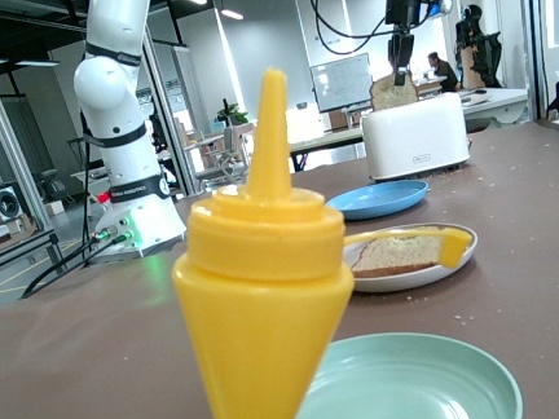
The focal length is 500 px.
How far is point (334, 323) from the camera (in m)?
0.116
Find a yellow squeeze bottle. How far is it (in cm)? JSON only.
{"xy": [262, 277], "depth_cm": 10.8}
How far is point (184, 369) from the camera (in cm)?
51.7
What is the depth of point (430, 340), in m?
0.404
